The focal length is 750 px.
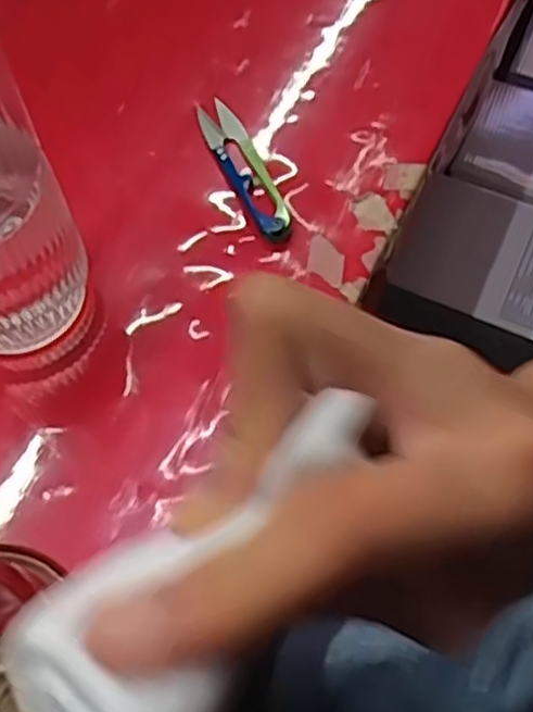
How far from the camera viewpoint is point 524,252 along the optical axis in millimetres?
590

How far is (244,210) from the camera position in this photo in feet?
1.266

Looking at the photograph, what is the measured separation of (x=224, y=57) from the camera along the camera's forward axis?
43.0 centimetres

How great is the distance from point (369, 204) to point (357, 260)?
0.036 meters

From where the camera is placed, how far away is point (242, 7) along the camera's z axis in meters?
0.443

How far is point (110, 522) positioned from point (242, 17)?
30.0 cm

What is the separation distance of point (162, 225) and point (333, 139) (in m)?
0.108

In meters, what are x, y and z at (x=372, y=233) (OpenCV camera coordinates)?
(0.054, -0.063, 0.382)

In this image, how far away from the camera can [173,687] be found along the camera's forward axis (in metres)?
0.134

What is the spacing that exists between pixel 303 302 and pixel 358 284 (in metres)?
0.220

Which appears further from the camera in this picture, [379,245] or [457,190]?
[457,190]

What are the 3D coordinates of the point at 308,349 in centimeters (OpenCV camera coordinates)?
(0.9, -0.1, 15.7)

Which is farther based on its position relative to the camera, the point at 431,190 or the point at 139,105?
the point at 431,190

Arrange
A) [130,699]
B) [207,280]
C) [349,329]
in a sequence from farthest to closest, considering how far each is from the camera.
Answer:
1. [207,280]
2. [349,329]
3. [130,699]

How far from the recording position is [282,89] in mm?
424

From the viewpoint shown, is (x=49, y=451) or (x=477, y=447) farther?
(x=49, y=451)

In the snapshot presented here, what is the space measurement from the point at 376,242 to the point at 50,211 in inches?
6.23

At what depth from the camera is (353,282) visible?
37.0 cm

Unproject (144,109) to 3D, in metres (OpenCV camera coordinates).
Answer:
(-0.068, -0.137, 0.418)

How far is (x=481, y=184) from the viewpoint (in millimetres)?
626

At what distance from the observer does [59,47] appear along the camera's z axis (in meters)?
0.437

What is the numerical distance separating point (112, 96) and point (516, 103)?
0.402 meters

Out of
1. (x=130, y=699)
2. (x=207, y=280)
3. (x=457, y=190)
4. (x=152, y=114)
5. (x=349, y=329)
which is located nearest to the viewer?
(x=130, y=699)
